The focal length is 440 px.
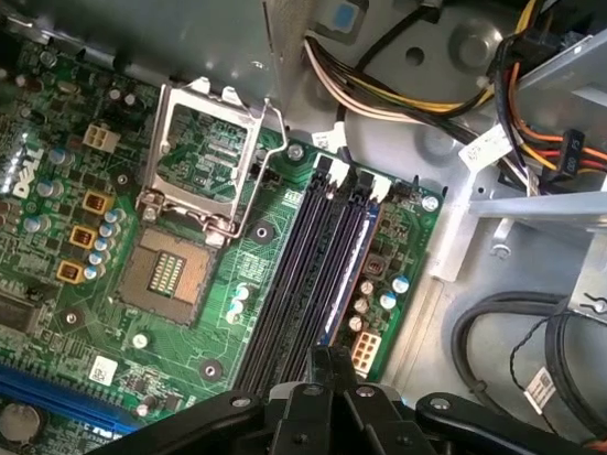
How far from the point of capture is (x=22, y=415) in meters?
0.21

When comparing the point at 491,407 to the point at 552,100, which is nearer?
the point at 552,100

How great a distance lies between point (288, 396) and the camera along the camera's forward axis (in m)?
0.12

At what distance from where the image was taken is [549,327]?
212mm

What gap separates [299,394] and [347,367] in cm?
3.0

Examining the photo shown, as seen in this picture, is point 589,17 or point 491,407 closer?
point 589,17

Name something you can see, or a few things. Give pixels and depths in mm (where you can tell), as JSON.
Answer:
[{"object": "ram", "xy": [353, 245]}, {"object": "metal CPU socket", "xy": [183, 253], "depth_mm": 215}, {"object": "green motherboard", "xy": [44, 231], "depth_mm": 216}]

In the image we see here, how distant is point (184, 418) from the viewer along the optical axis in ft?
0.32

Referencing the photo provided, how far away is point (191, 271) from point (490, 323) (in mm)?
162

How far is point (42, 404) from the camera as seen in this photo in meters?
0.21

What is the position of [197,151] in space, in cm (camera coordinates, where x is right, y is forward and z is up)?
(-5.3, 21.6, 3.8)

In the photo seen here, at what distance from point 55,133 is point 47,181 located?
0.080 feet

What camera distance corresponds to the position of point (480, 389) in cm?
22.1

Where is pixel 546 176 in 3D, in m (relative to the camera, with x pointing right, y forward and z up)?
(0.112, 0.201, 0.023)

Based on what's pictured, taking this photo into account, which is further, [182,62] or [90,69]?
[90,69]

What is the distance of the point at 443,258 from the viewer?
0.23 meters

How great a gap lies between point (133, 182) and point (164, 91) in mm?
51

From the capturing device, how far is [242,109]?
19.0 centimetres
